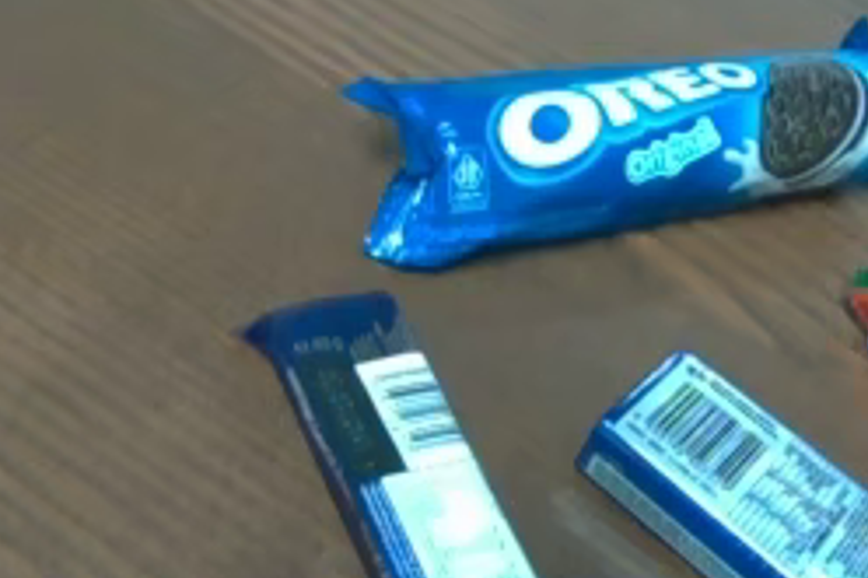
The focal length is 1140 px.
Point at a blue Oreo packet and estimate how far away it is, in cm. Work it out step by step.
Pixel: (565, 152)
Edge pixels: (624, 65), (643, 221)
Size in the image = sqrt((643 - 624)**2 + (221 - 65)**2) = 157 px
Actual size ~ 4.4 cm
Distance = focal length * actual size / size in the image = 1140 * 4.4 / 157 = 31.9 cm
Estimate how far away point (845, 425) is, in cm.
31.2
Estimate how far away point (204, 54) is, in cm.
33.5
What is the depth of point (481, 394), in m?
0.28
